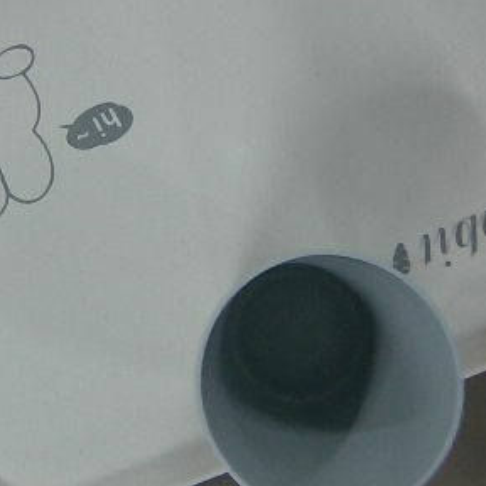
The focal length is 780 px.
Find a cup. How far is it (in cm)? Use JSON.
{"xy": [331, 388], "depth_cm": 30.4}
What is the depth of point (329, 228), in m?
0.313
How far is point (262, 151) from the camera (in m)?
0.316
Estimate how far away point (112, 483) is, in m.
0.308
